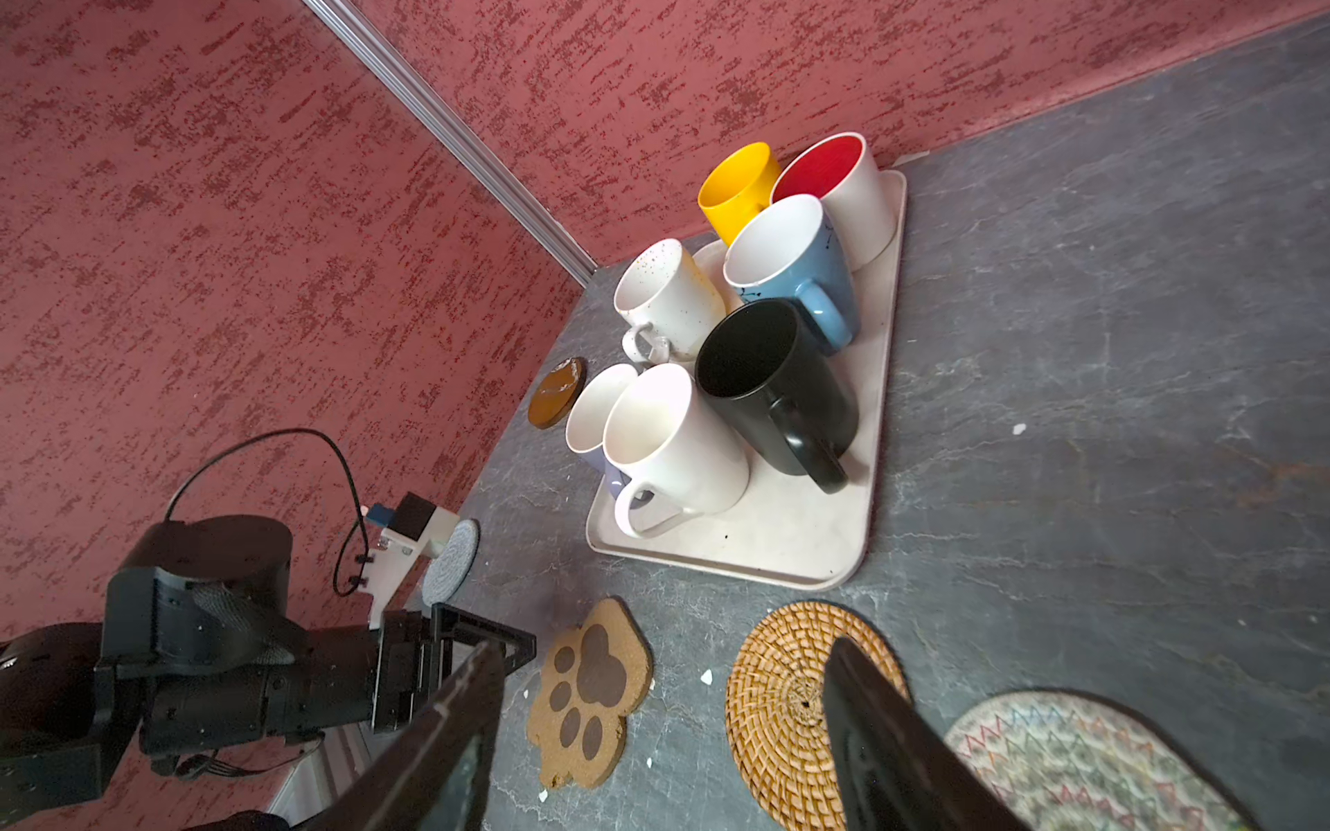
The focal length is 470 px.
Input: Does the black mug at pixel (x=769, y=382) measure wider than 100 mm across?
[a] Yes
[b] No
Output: b
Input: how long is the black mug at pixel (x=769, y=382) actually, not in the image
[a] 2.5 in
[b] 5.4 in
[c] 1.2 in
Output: b
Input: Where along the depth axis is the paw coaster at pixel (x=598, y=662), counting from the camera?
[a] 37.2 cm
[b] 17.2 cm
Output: a
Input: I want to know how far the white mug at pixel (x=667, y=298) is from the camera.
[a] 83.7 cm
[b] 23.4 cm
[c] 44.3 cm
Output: c
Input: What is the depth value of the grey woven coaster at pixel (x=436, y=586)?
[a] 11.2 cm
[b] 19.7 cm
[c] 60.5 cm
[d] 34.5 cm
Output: c
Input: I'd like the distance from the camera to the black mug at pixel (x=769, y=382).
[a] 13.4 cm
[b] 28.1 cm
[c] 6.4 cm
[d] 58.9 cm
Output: b
